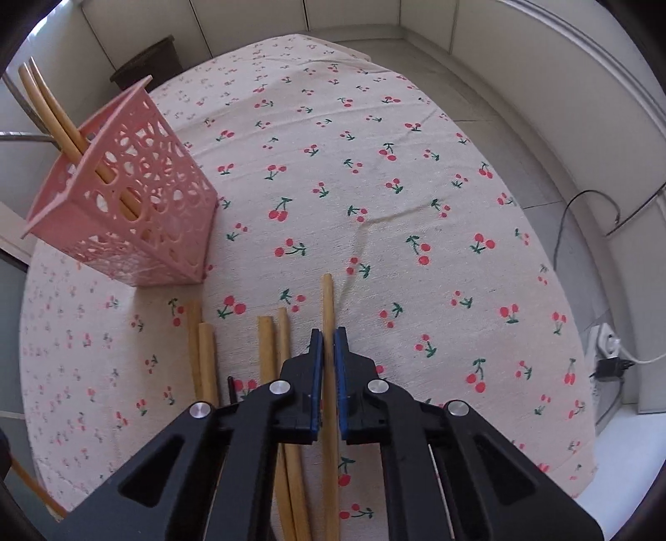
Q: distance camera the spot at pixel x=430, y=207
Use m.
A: approximately 0.143 m
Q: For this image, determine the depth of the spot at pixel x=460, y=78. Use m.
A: approximately 0.604 m
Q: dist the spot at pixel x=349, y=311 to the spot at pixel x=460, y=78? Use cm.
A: approximately 95.6 cm
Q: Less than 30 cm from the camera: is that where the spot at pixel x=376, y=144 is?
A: yes
